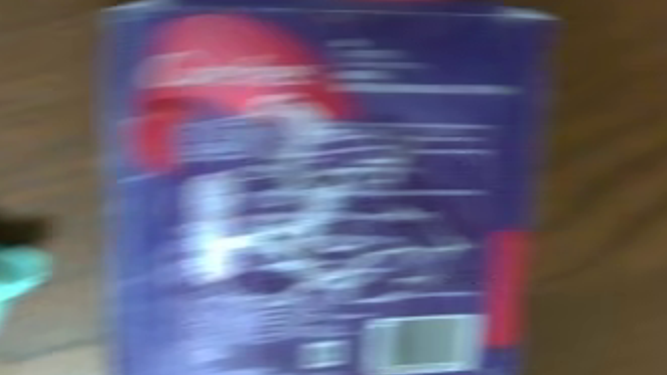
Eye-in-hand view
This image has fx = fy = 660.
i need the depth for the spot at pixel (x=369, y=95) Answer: around 18.8 centimetres
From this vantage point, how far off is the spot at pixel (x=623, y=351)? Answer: around 28.8 centimetres
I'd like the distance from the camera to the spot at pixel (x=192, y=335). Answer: around 18.5 centimetres
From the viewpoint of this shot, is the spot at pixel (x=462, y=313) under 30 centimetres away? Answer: yes
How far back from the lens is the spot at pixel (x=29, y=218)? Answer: around 22.4 centimetres
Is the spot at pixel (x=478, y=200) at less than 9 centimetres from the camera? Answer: no
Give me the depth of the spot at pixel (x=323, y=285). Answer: around 19.3 centimetres
